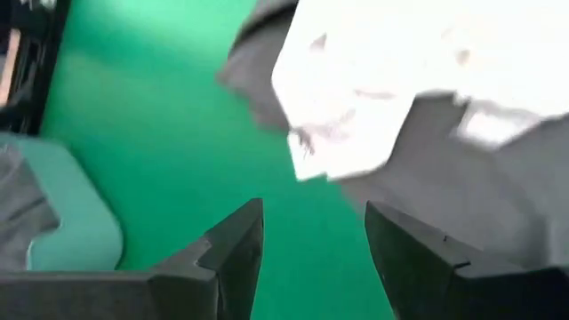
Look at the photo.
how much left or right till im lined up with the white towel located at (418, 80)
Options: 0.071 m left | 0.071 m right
0.071 m right

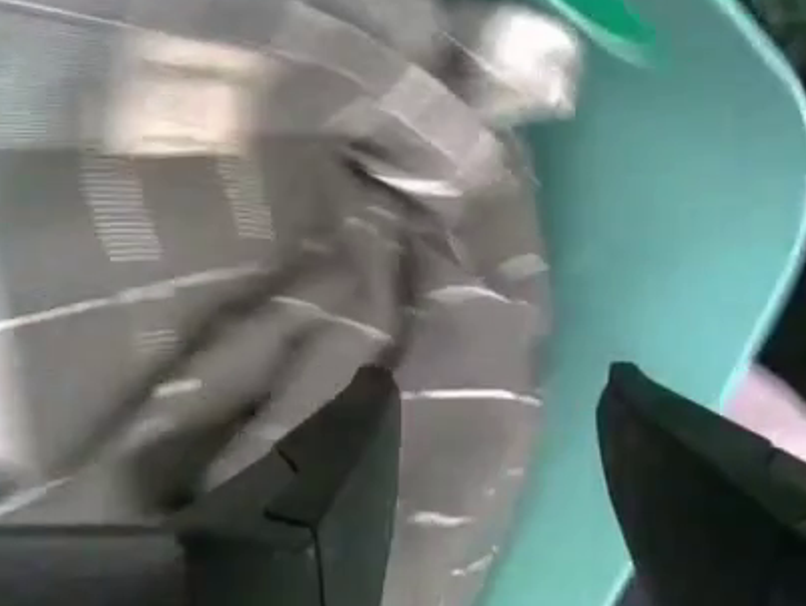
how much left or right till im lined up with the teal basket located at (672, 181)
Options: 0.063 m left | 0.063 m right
0.063 m right

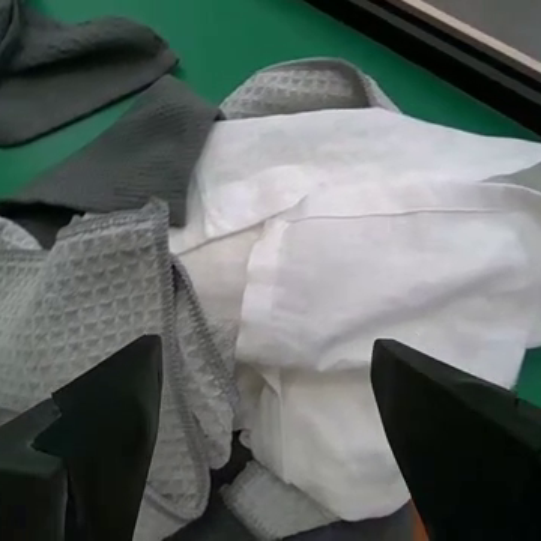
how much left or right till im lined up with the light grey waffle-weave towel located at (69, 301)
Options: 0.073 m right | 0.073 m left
0.073 m left

